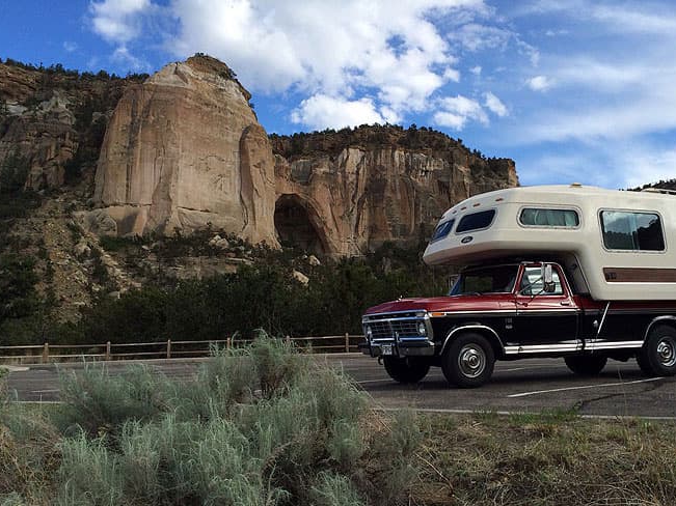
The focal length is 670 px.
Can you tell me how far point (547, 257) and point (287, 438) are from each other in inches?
279

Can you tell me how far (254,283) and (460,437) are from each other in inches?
1098

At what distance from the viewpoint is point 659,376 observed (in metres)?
10.8

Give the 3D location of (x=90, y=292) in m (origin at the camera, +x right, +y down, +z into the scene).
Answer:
(-18.66, 3.02, 51.40)

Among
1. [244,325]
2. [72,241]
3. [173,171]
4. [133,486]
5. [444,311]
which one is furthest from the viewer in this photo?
[173,171]

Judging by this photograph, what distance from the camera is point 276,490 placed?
4.22 meters

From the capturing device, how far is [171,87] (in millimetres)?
69800

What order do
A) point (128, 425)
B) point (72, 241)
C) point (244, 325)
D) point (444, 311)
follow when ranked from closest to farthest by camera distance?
1. point (128, 425)
2. point (444, 311)
3. point (244, 325)
4. point (72, 241)

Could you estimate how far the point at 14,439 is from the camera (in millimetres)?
5357

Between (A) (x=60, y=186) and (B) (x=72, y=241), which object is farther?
(A) (x=60, y=186)

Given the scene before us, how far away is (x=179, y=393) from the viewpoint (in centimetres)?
564

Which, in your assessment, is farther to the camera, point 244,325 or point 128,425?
point 244,325

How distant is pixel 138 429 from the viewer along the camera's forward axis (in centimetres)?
469

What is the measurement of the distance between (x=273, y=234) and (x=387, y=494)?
2867 inches

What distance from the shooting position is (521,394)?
29.1 ft

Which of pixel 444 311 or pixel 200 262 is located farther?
pixel 200 262

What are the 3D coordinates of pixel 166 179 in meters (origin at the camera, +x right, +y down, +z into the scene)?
(-17.29, -7.40, 68.49)

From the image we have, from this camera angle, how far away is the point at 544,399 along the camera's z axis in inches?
326

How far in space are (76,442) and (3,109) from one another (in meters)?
85.7

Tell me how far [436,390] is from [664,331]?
4186 mm

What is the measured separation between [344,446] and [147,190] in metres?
66.6

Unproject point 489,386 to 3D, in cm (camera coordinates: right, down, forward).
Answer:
(230, 202, 1012)

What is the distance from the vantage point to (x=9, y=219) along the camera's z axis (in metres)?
60.8
